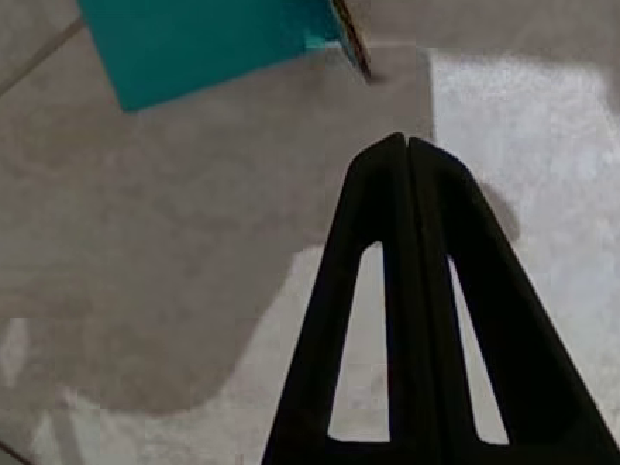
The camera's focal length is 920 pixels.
Question: How much distance separates the camera from the spot at pixel (224, 340)?
Answer: 0.28 m

Question: Which one's nearer, the spot at pixel (58, 423) or the spot at pixel (182, 79)?
Answer: the spot at pixel (182, 79)

Question: Depth to the spot at pixel (0, 306), please.
Answer: 0.28 m

Question: distance camera the spot at pixel (214, 244)
Answer: 0.27 m

